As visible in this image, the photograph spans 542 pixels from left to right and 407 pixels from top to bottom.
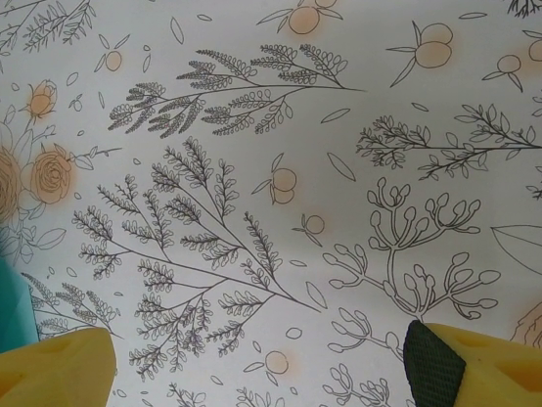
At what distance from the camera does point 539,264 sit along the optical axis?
11.9 cm

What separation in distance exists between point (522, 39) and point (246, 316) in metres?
0.133

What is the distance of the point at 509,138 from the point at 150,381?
0.547ft

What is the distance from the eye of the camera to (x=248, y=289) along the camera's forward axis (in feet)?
0.492

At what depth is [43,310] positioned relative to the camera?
18.6cm

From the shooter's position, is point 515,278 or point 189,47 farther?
point 189,47

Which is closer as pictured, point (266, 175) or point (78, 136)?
point (266, 175)

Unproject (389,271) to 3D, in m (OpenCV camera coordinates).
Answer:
(0.041, 0.023, 0.133)

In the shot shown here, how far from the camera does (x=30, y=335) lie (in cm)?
18.6

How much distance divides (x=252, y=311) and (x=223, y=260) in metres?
0.023

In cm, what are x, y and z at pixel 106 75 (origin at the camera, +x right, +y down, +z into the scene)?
(-7.6, -5.9, 17.3)

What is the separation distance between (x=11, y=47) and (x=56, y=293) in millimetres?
131

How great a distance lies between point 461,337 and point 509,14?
0.333ft

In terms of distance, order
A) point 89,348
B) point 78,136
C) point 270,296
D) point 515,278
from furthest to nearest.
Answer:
point 78,136 > point 270,296 > point 515,278 > point 89,348

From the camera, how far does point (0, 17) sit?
0.196 metres

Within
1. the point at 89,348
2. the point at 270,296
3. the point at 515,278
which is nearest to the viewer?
the point at 89,348

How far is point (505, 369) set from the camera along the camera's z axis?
0.074 metres

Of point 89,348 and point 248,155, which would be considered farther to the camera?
point 248,155

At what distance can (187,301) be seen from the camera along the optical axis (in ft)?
0.521

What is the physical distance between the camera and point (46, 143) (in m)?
0.185

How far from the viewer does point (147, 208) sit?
165mm

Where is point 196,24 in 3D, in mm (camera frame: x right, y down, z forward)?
(-31, -75, 157)

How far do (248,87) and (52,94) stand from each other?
4.17 inches
